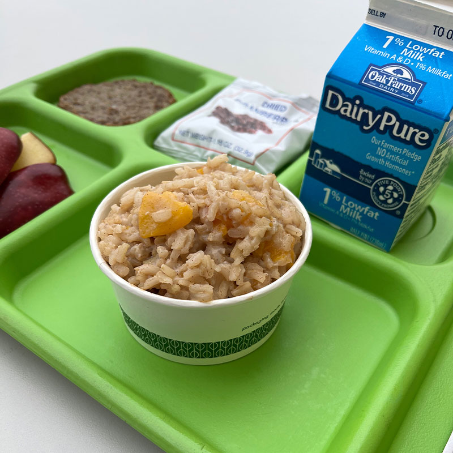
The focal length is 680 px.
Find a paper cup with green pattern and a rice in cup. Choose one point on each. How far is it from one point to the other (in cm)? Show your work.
Paper cup with green pattern: pixel (196, 317), depth ≈ 33.9 cm
Rice in cup: pixel (200, 257), depth ≈ 33.4 cm
Offset across the image ≈ 3.0 cm
Depth offset = 33.9 - 33.4 = 0.5 cm
Straight-line distance = sqrt(offset across the image^2 + depth offset^2) = sqrt(3.0^2 + 0.5^2) = 3.0 cm
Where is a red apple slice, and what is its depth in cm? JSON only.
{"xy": [33, 152], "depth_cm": 48.9}
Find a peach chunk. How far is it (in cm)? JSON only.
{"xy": [162, 214], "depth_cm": 33.9}
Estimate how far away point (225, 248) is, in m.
0.348
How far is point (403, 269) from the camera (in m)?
0.407
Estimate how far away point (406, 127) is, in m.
0.379
